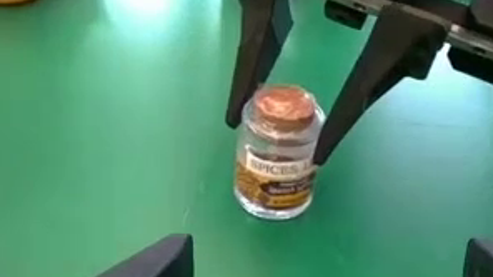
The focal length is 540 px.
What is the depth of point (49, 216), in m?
0.25
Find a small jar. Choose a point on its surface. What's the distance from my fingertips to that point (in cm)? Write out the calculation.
Where the fingertips would meet: pixel (331, 261), depth ≈ 11.0 cm
Small jar: pixel (282, 110), depth ≈ 23.6 cm
Ahead = object depth − fingertip depth = 23.6 − 11.0 = 12.6 cm
Right of the fingertips ≈ -1.0 cm
Down from the fingertips ≈ -4.3 cm
Distance = √(ahead² + right² + down²) = √(12.6² + (-1.0)² + (-4.3)²) = 13.4 cm
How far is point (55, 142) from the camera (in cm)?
29.6
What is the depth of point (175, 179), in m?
0.28
